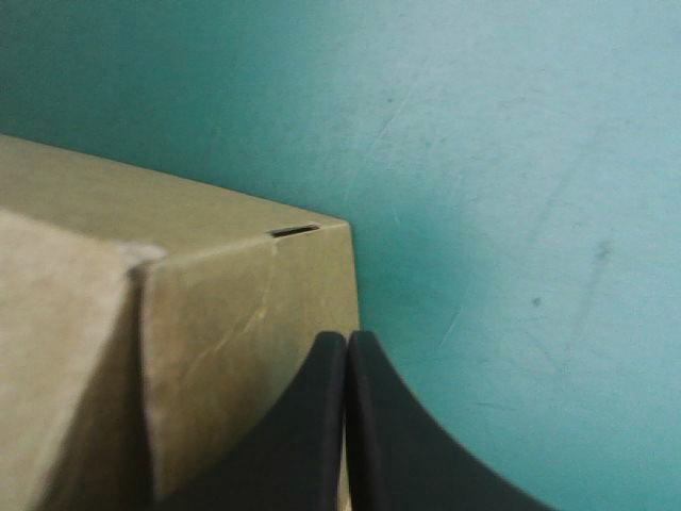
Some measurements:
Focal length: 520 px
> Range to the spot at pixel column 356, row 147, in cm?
I'd estimate 25.3 cm.
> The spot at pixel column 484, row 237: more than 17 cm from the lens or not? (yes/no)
yes
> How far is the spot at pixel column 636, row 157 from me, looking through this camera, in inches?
I'd estimate 9.3 in.
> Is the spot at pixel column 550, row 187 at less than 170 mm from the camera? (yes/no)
no
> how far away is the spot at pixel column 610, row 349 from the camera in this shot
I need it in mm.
I'd estimate 243 mm.
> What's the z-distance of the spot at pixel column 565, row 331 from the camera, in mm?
245 mm.
